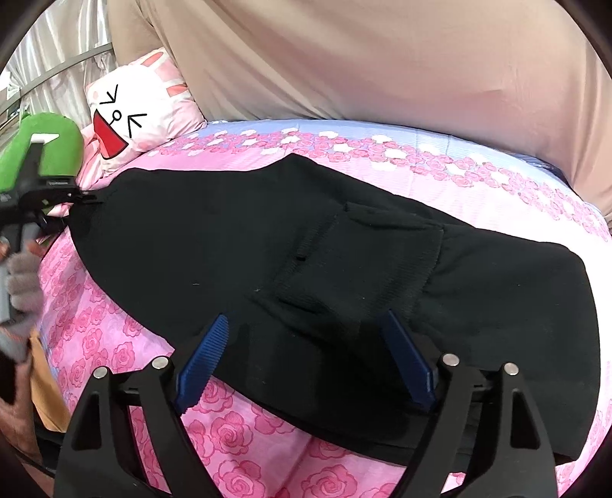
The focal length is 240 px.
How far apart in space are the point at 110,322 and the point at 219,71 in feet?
2.084

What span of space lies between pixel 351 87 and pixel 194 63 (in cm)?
46.3

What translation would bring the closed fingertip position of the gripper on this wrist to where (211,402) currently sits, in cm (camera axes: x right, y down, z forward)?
(-7.1, 7.6, 0.8)

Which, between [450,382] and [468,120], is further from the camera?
[468,120]

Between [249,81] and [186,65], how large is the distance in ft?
0.801

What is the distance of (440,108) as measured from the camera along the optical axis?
14.47 inches

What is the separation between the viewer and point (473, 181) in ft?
0.956

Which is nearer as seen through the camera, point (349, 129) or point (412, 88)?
point (412, 88)

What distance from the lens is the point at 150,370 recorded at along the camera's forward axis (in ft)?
0.214

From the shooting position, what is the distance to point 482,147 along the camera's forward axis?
36.7 centimetres

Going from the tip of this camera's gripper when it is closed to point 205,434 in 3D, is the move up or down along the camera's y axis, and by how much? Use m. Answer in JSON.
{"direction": "down", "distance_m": 0.100}

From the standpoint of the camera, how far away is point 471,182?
29.0cm

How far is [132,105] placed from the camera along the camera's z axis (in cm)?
44.3

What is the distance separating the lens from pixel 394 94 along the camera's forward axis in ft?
1.272

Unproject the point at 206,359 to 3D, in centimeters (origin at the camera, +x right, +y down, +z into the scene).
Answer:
(-4.4, 4.8, 8.9)

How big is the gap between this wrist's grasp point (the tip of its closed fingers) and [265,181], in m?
0.189

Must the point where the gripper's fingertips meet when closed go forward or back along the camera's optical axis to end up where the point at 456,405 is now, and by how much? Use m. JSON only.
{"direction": "back", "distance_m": 0.080}

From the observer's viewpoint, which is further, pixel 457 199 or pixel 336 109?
pixel 336 109

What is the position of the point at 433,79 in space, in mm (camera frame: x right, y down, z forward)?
(248, -331, 315)

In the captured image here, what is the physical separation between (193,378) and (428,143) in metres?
0.511

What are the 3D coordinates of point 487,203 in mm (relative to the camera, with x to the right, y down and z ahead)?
(252, -65, 250)

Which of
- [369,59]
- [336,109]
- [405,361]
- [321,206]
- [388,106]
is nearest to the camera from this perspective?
[405,361]

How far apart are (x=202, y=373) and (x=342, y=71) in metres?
0.534

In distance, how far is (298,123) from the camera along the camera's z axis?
532 mm

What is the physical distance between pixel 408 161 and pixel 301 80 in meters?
0.318

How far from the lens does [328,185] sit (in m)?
0.247

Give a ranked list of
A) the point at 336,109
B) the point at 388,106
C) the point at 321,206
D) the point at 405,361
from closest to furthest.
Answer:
the point at 405,361
the point at 321,206
the point at 388,106
the point at 336,109
